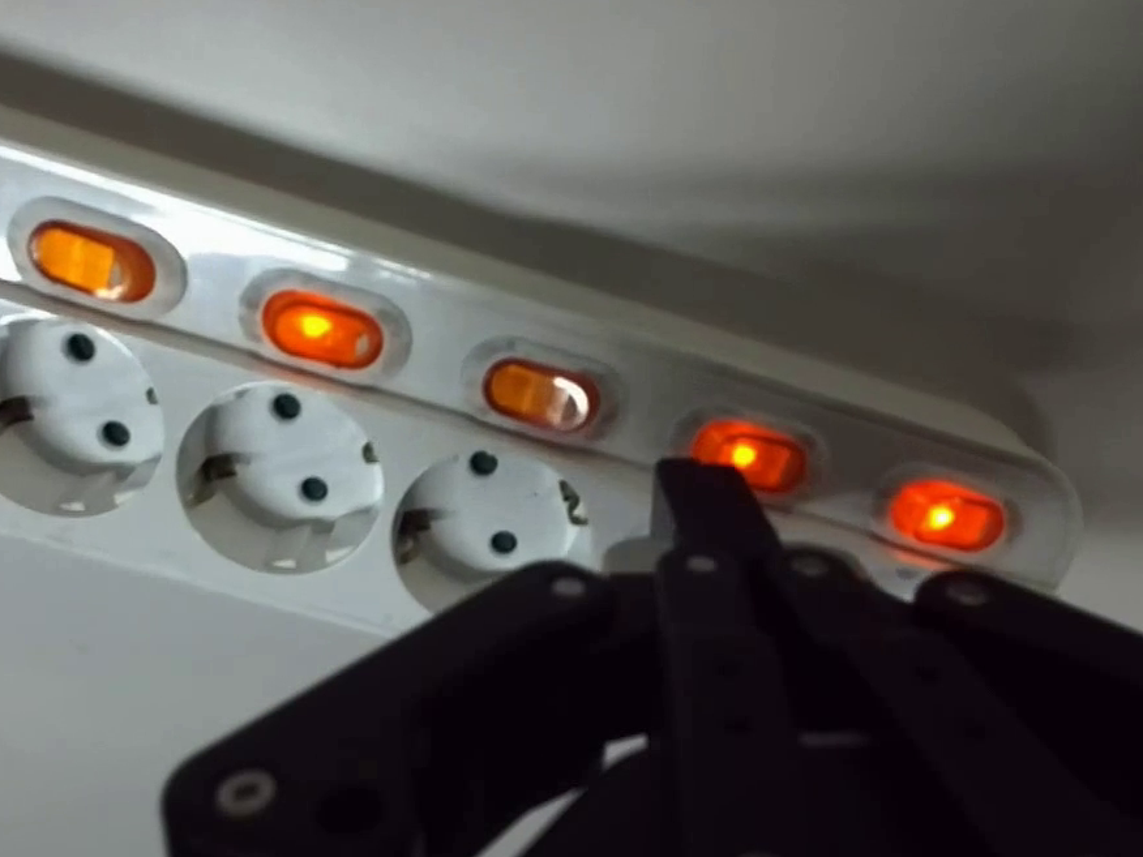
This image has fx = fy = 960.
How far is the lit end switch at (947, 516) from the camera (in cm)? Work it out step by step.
Real size ≈ 2.5 cm
Endpoints: (886, 501), (1005, 530)
Size in the image = √((1005 − 886)² + (530 − 501)²) = 122 px
Depth = focal length × real size ÷ size in the image = 960 × 2.5 ÷ 122 = 19.7 cm
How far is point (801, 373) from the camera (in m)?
0.189
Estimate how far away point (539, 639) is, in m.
0.110
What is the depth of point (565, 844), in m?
0.083
